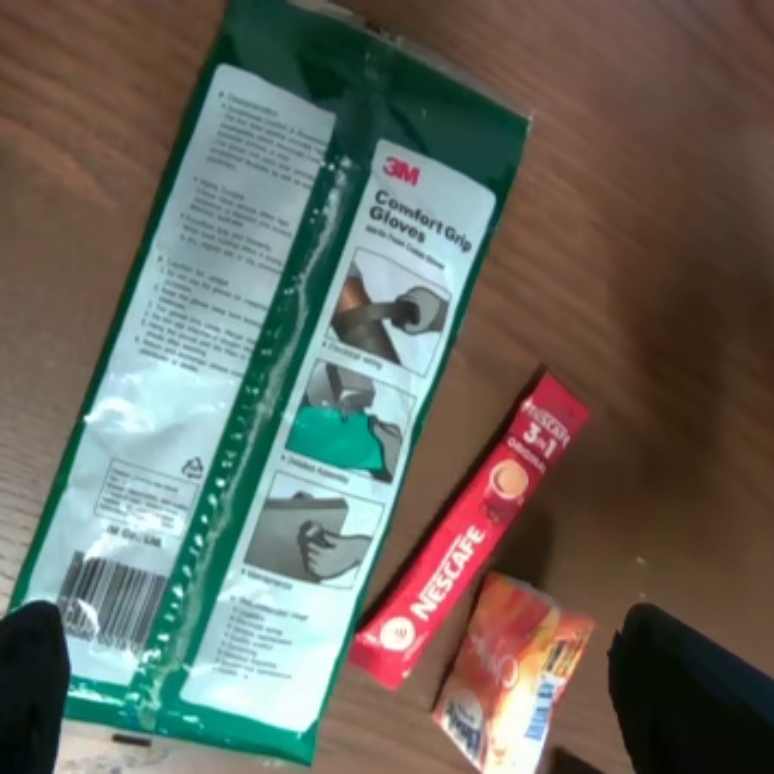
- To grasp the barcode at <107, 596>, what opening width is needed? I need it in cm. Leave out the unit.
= 3.6
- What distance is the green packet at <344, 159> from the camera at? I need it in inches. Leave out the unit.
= 11.2
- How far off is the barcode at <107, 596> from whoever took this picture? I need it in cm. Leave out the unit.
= 26.8
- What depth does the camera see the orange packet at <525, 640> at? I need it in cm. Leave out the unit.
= 28.4
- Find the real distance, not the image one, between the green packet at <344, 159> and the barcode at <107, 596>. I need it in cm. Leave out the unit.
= 19.4
